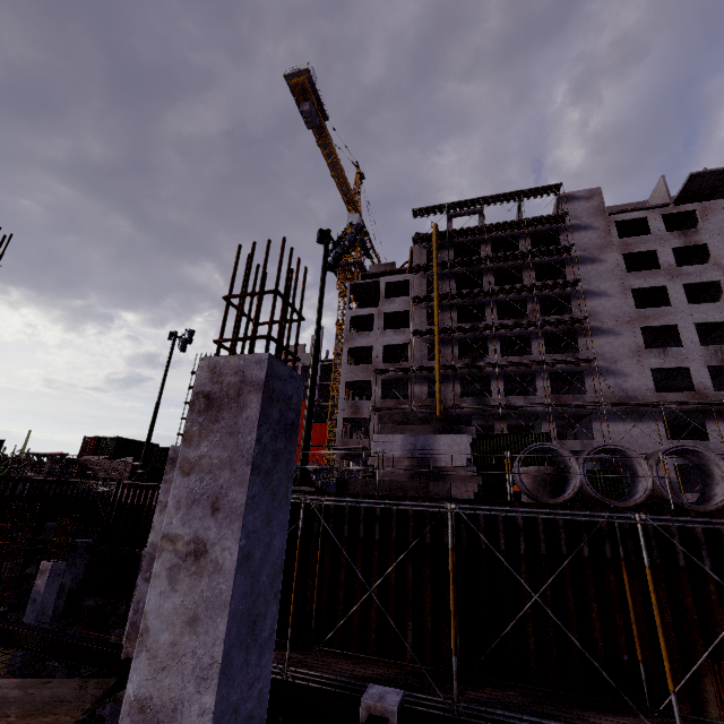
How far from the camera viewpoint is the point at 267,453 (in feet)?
8.35

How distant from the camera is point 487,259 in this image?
38.6 meters

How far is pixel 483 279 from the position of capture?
39.0 metres

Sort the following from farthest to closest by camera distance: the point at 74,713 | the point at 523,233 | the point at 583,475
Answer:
the point at 523,233 → the point at 583,475 → the point at 74,713

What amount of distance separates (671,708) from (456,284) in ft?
129

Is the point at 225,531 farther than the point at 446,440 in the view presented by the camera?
No

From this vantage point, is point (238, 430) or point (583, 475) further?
point (583, 475)

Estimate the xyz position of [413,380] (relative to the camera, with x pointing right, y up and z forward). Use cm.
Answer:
(526, -191, 3700)

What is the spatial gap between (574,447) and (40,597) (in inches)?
1381

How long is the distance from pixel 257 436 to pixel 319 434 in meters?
61.0

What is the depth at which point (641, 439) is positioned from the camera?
2980cm

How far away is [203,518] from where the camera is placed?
7.64 feet

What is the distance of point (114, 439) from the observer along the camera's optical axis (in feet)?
140

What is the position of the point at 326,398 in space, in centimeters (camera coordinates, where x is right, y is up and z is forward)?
(-696, -719, 7075)

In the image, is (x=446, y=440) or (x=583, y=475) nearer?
(x=583, y=475)

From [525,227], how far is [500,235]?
2610 mm

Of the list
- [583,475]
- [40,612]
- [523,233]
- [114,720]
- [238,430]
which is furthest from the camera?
[523,233]

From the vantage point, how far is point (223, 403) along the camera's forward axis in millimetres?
2602

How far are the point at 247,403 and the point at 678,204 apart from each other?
55.0 metres

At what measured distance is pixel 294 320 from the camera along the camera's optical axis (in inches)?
132

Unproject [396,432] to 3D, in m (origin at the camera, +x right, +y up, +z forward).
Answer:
(1.48, -3.04, 15.57)

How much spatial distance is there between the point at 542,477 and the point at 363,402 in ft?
85.1

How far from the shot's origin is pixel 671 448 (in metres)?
9.93
